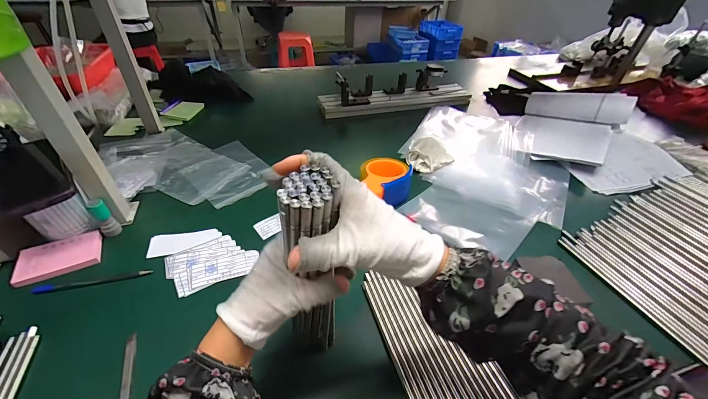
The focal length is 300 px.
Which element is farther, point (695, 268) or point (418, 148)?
point (418, 148)

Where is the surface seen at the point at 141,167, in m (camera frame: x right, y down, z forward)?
(-0.431, -0.064, 0.612)

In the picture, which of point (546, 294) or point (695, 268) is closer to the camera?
point (546, 294)

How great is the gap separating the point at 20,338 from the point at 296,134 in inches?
27.40

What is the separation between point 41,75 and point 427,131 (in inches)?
28.13

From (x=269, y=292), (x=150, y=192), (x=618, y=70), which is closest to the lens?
(x=269, y=292)

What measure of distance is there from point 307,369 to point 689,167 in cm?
87.4

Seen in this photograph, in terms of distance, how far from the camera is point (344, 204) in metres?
0.233

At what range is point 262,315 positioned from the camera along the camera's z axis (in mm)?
250

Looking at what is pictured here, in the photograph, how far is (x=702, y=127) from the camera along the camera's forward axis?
77.5 cm

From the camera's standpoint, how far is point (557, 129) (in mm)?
784

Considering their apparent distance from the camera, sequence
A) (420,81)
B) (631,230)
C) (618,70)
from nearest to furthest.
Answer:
1. (631,230)
2. (420,81)
3. (618,70)

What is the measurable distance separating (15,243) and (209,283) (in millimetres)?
296

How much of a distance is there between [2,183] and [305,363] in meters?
0.577

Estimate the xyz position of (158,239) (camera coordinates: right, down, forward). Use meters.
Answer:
(-0.316, 0.064, 0.489)

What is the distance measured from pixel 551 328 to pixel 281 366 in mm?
312

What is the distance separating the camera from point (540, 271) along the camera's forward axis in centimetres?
44.4

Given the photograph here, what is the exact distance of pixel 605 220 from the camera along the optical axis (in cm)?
52.8

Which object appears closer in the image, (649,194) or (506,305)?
(506,305)

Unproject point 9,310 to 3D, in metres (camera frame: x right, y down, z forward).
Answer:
(-0.429, 0.138, 0.375)

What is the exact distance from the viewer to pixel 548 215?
1.912 feet

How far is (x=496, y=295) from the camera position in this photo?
22.6 centimetres

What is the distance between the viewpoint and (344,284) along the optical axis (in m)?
0.274
